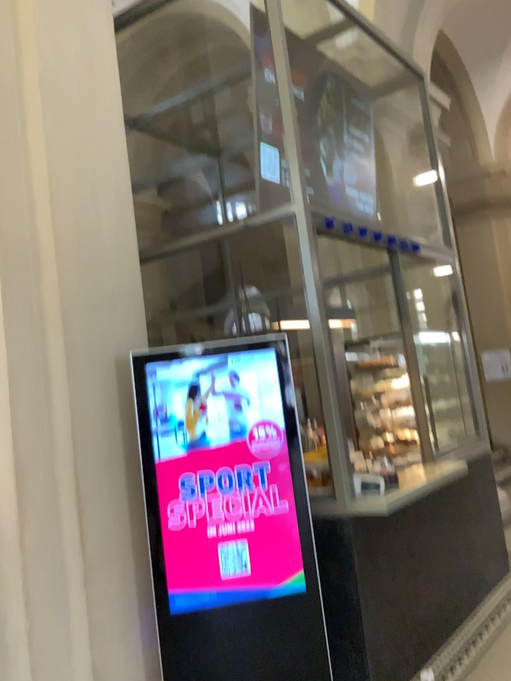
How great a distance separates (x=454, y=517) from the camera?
4465 millimetres

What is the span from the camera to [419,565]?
394cm

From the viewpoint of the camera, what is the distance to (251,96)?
427cm

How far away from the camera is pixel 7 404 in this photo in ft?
9.97

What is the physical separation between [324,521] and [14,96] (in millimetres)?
2525

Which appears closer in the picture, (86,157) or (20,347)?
(20,347)

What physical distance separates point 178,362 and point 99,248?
72 cm

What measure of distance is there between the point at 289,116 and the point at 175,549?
2337 millimetres

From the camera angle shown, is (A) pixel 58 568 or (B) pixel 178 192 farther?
(B) pixel 178 192

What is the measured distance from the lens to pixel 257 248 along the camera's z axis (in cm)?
430

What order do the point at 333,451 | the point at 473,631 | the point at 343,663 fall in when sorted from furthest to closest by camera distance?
the point at 473,631
the point at 333,451
the point at 343,663

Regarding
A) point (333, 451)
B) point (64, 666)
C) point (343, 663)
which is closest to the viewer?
point (64, 666)

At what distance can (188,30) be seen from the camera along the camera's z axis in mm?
4519

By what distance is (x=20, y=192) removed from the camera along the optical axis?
10.6 ft

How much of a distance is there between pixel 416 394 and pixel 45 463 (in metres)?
2.44

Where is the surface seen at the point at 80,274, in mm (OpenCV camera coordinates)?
(-832, -315, 3231)

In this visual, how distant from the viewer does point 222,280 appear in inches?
171

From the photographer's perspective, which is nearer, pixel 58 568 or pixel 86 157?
pixel 58 568

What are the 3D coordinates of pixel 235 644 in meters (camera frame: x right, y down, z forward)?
(-0.09, 1.33, 3.05)

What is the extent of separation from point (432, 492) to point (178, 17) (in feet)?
11.3

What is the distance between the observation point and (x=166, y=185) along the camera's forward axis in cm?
443

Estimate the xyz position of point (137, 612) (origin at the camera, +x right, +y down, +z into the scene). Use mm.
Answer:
(-530, 1222, 3114)

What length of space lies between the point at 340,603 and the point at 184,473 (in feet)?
3.13
